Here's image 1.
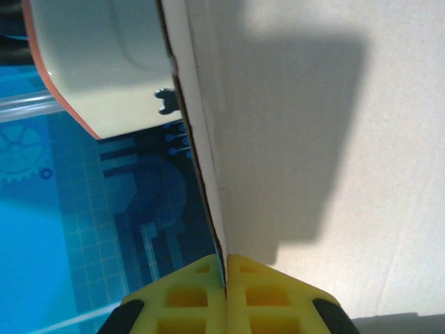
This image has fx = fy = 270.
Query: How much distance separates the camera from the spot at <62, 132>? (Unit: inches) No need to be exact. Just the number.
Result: 26
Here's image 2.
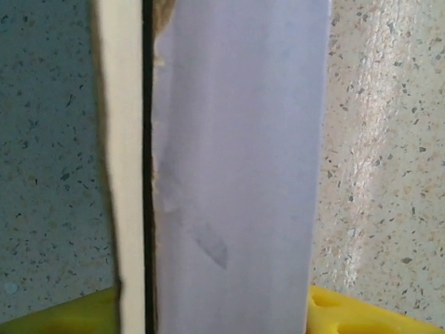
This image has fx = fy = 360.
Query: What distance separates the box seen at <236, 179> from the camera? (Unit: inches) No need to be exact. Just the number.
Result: 2
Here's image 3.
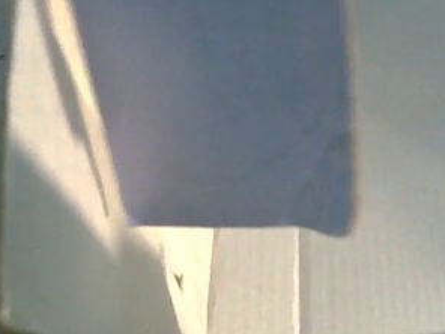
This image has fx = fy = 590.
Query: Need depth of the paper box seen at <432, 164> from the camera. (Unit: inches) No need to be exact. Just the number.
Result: 8
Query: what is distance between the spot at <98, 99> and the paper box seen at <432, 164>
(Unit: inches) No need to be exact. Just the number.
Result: 7
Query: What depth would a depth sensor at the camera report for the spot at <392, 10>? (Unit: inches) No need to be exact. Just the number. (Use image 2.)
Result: 7
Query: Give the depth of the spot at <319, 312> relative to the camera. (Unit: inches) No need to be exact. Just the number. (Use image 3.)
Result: 7
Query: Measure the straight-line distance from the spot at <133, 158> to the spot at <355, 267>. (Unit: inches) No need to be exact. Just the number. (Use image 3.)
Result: 5
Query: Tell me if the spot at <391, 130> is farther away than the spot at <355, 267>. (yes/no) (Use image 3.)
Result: Yes.
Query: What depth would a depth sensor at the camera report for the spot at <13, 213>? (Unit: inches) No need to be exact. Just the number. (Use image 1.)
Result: 23
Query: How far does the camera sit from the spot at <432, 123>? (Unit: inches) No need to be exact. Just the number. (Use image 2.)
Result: 8
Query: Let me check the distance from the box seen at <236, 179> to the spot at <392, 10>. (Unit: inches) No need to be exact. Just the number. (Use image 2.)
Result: 7
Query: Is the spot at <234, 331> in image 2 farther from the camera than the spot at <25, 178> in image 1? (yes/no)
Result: No.
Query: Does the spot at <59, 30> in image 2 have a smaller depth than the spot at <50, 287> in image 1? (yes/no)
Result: Yes.
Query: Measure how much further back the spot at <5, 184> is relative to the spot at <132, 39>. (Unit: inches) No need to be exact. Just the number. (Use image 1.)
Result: 17
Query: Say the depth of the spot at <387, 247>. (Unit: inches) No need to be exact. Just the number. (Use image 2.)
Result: 8
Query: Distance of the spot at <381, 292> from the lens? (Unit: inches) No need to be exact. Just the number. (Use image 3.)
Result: 7
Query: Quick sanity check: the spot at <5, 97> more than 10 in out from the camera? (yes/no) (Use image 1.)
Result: Yes.
